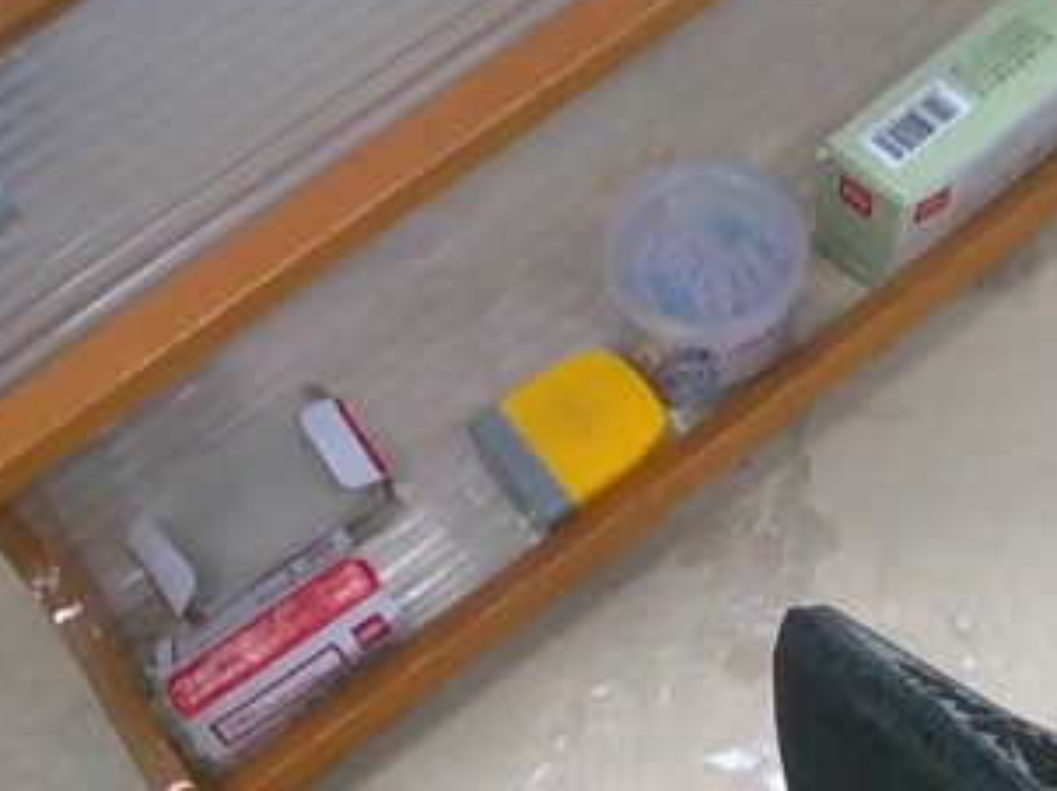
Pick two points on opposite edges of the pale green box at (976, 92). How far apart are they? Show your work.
Physical size ≈ 4.5 cm
Endpoints: (944, 50), (1031, 163)
Size in pixels = √((1031 - 944)² + (163 - 50)²) = 143 px
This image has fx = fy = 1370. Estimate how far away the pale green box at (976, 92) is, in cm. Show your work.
Distance from the camera = focal length · physical size / size in pixels = 1370 · 4.5 / 143 = 43.1 cm
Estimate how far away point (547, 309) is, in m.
0.470
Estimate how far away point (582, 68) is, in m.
0.310
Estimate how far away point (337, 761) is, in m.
0.407
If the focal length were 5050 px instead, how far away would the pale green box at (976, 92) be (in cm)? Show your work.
Distance from the camera = focal length · physical size / size in pixels = 5050 · 4.5 / 143 = 158.9 cm
